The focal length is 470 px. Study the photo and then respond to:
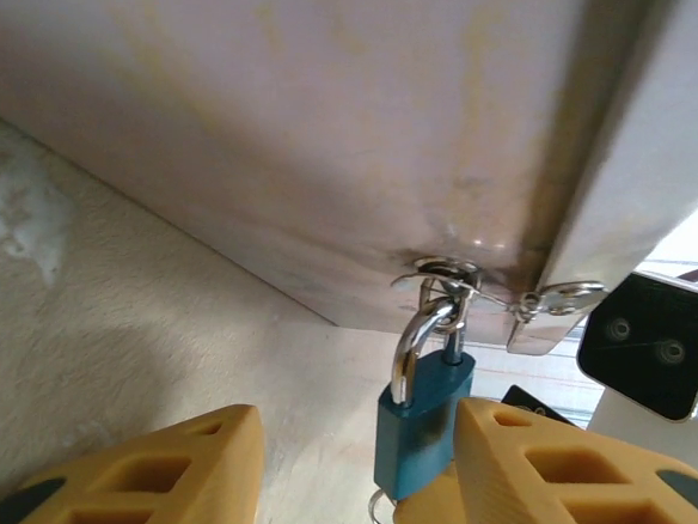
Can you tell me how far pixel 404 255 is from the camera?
0.269 ft

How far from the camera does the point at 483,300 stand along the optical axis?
102mm

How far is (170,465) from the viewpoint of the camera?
0.236 ft

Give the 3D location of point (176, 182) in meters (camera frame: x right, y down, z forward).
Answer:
(-0.026, -0.012, 0.069)

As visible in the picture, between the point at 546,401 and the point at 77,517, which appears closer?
the point at 77,517

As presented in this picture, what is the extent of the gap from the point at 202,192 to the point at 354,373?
18.2 cm

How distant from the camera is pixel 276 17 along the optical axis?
0.03 metres

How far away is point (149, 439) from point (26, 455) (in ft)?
0.06

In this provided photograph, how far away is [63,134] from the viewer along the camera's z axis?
6.0 centimetres

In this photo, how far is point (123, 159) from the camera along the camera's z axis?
2.53 inches

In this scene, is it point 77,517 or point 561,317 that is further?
point 561,317

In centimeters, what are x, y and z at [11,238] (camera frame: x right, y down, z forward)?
(-4.6, -0.3, 6.3)

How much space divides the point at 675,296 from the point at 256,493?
0.459ft

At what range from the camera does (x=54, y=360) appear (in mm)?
71

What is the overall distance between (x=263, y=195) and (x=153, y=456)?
0.143ft

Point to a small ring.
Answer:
(381, 511)

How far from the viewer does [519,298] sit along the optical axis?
9.6 cm

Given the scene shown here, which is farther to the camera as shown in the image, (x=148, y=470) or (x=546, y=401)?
(x=546, y=401)
